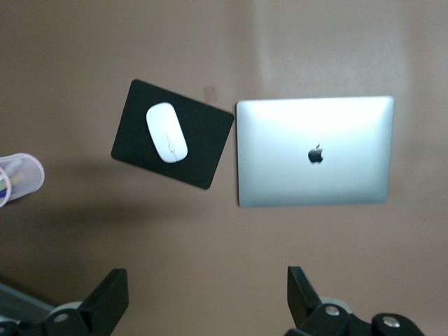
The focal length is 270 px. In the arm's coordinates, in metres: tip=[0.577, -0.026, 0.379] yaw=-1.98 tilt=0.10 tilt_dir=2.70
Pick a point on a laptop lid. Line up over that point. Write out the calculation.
Laptop lid: at (313, 150)
Spot straight below the gripper: (221, 165)
Error right in the picture ≈ 0.180 m
Error up in the picture ≈ 0.026 m
Picture right, in the arm's axes = (cos(yaw), sin(yaw)) = (cos(-1.98), sin(-1.98)) = (-0.398, -0.917)
Picture up, in the arm's axes = (-sin(yaw), cos(yaw)) = (0.917, -0.398)
Move = error right * picture right + error up * picture up = 0.180 * (-0.398, -0.917) + 0.026 * (0.917, -0.398) = (-0.048, -0.175) m
Goal = tip + move = (0.577, -0.026) + (-0.048, -0.175) = (0.529, -0.201) m
Length of the move = sqrt((-0.048)^2 + (-0.175)^2) = 0.181 m
Lined up before moving (within 0.02 m)? 0.181 >= 0.02, so no
